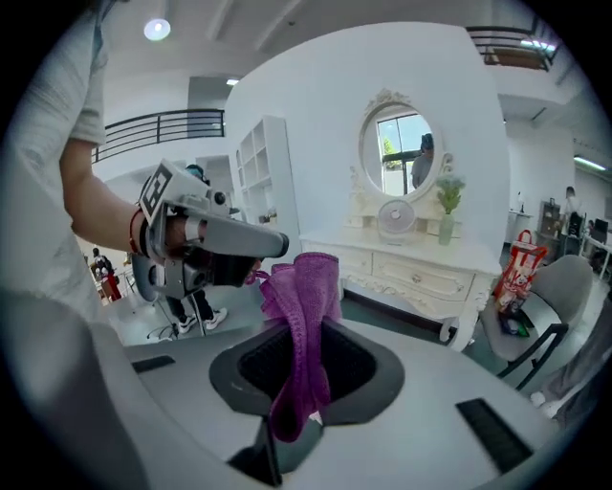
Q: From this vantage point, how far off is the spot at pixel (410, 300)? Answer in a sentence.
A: The distance between the lens and the spot at pixel (410, 300) is 19.8 in.
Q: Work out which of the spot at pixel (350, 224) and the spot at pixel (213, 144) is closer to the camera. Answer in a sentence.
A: Of the spot at pixel (350, 224) and the spot at pixel (213, 144), the camera is closer to the spot at pixel (350, 224).
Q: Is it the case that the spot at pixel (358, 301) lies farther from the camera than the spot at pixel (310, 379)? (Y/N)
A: Y
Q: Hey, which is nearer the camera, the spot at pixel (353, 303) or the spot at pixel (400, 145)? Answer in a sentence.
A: Between the spot at pixel (353, 303) and the spot at pixel (400, 145), the lens is nearest to the spot at pixel (400, 145).
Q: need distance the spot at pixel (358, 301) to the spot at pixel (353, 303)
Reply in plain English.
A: Straight-line distance, the spot at pixel (358, 301) to the spot at pixel (353, 303): 2.0 in.
